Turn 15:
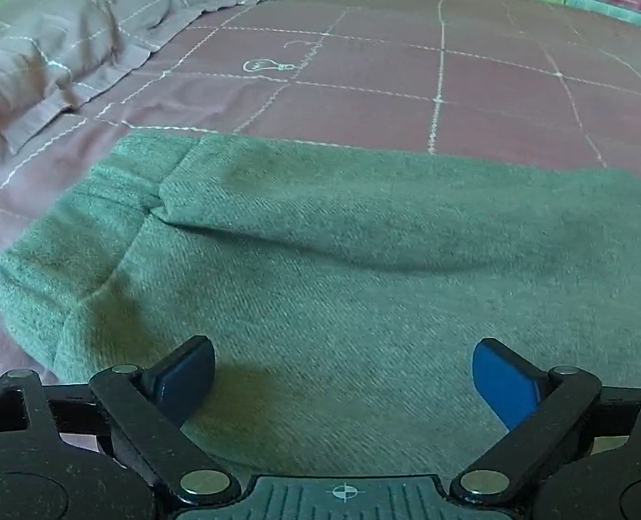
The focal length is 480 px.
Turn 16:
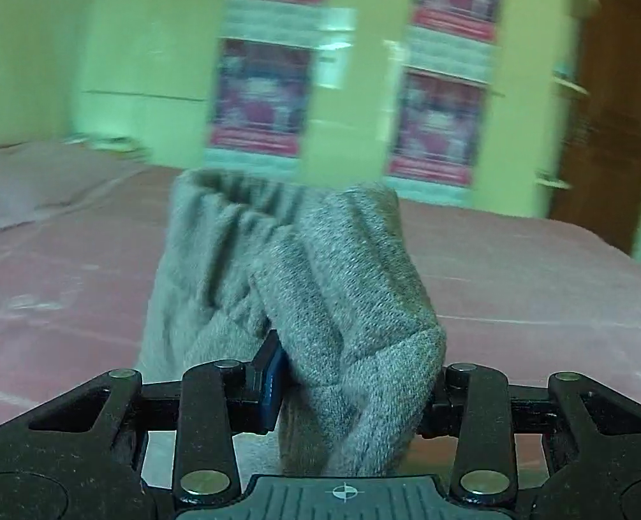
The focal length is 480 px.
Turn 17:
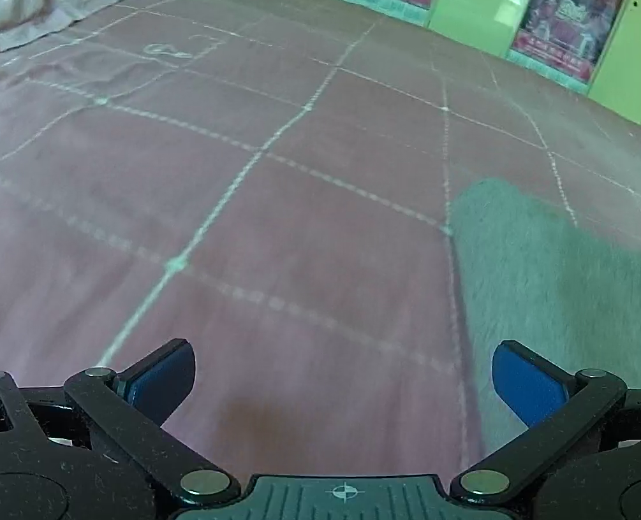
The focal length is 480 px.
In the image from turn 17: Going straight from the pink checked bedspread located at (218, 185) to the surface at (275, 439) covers 180 millimetres.
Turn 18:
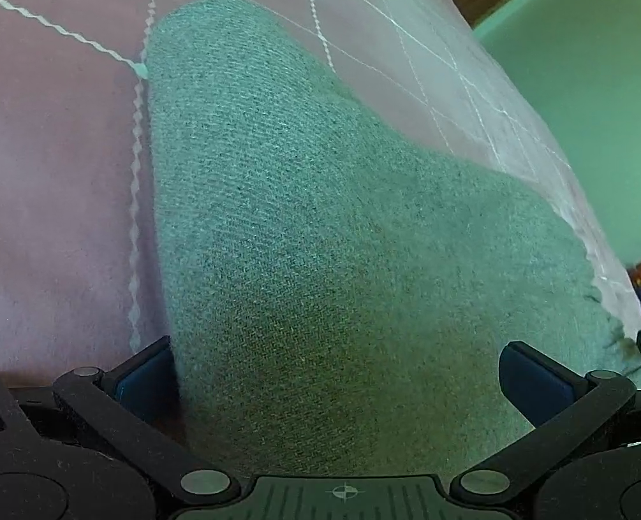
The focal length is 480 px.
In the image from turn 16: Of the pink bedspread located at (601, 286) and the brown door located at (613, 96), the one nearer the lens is the pink bedspread.
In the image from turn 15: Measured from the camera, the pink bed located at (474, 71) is 502 millimetres away.
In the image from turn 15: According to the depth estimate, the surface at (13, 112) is 354 millimetres from the camera.
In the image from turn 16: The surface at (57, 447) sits 66 millimetres from the camera.
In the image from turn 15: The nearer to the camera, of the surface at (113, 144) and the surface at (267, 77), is the surface at (113, 144).
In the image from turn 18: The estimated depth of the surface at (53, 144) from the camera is 138 millimetres.
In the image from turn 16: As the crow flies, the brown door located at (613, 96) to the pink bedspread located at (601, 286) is 2296 millimetres.
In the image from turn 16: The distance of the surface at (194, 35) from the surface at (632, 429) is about 2012 millimetres.
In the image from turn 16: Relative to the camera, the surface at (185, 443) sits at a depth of 74 millimetres.
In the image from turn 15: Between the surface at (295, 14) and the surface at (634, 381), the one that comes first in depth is the surface at (634, 381).
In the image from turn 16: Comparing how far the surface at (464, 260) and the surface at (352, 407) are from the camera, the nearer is the surface at (352, 407).
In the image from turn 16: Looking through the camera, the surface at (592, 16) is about 2232 millimetres away.
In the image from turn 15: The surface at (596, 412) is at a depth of 83 millimetres.
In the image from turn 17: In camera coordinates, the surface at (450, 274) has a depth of 299 millimetres.
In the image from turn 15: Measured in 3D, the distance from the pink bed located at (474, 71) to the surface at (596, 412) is 500 millimetres.
